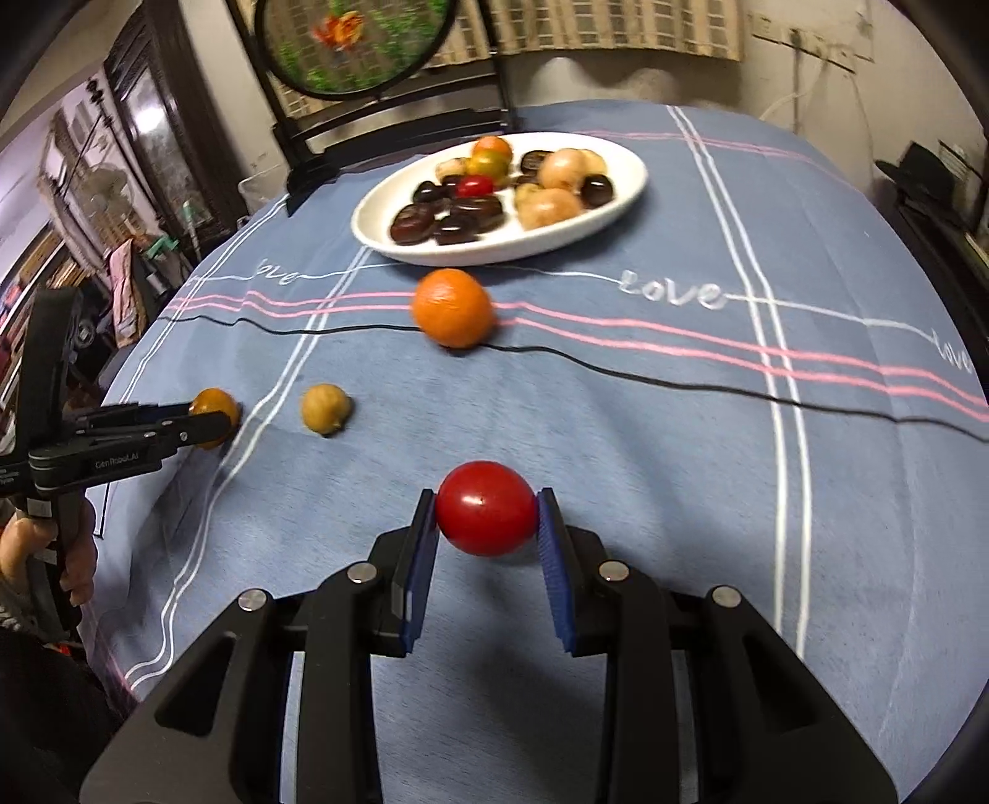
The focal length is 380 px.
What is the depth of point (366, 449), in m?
0.19
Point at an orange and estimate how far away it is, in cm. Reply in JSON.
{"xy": [451, 305], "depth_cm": 18.9}
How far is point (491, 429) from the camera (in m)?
0.18
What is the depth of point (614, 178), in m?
0.27
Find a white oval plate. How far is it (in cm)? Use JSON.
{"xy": [510, 241], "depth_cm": 20.9}
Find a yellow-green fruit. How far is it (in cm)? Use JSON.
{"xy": [327, 406], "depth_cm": 19.2}
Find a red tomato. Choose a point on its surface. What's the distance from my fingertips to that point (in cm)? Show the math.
Where the fingertips would meet: at (493, 508), depth ≈ 12.9 cm
Red tomato: at (486, 506), depth ≈ 10.6 cm
Forward = object depth − fingertip depth = 10.6 − 12.9 = -2.3 cm
Right of the fingertips ≈ -0.2 cm
Down from the fingertips ≈ -0.7 cm
Total distance = √(forward² + right² + down²) = √((-2.3)² + (-0.2)² + (-0.7)²) = 2.4 cm
